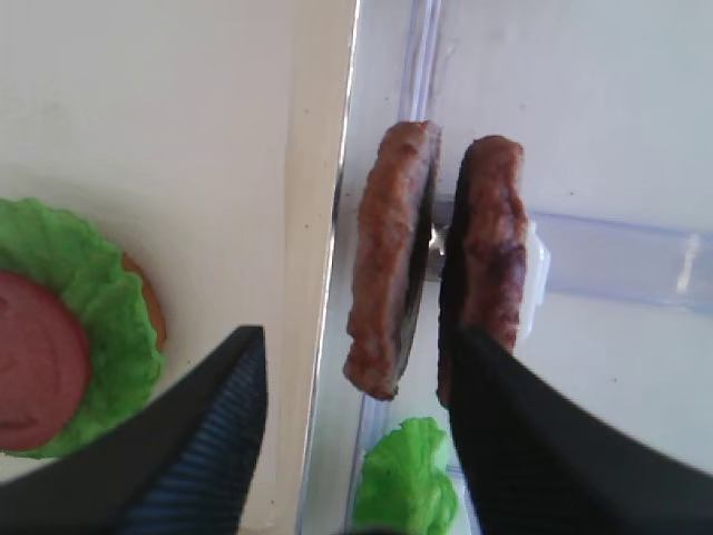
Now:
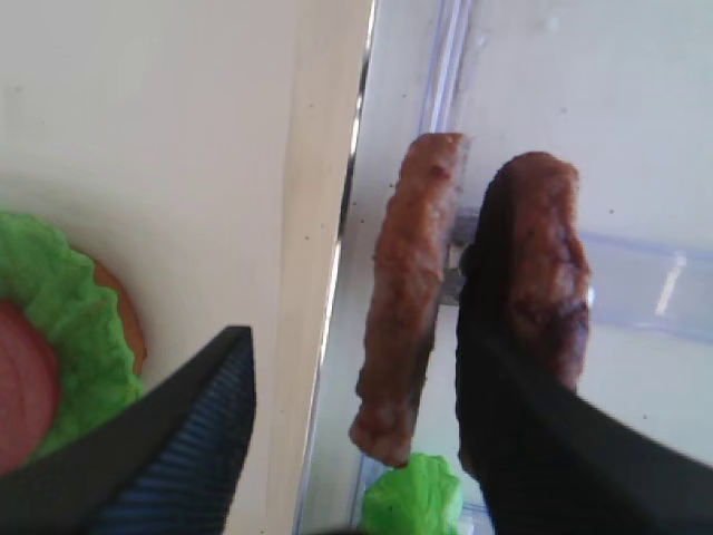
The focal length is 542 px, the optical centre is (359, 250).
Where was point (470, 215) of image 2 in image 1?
[447, 200]
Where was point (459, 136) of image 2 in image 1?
[427, 123]
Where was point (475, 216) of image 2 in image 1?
[451, 201]
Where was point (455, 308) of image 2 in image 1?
[438, 283]
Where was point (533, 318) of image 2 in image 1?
[483, 256]
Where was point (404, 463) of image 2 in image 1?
[391, 398]
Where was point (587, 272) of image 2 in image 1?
[524, 221]
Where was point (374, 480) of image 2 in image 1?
[373, 446]
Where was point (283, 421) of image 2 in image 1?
[289, 395]
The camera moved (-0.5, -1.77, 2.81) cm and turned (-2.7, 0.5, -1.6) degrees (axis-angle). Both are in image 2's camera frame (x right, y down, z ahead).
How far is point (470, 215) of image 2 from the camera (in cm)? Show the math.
In image 1: (447, 200)
Lens distortion: small
With the camera's turn undone = (447, 200) rotated by (2.7, -0.5, 1.6) degrees = (444, 177)
Parallax in y = 177 − 215 = -38 px
Pixels from centre = 177 − 250 = -73 px
Depth = (focal length × move down − pixels from centre × move ahead) ÷ parallax = (542 × (-1.77) − (-73) × 2.81) ÷ (-38) = (-959.34 − (-205.13)) ÷ (-38) = -754.21 ÷ (-38) = 19.8 cm
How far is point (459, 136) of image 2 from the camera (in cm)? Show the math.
In image 1: (427, 123)
Lens distortion: small
With the camera's turn undone = (427, 123) rotated by (2.7, -0.5, 1.6) degrees = (427, 98)
Parallax in y = 98 − 136 = -38 px
Pixels from centre = 98 − 250 = -152 px
Depth = (focal length × move down − pixels from centre × move ahead) ÷ parallax = (542 × (-1.77) − (-152) × 2.81) ÷ (-38) = (-959.34 − (-427.12)) ÷ (-38) = -532.22 ÷ (-38) = 14.0 cm
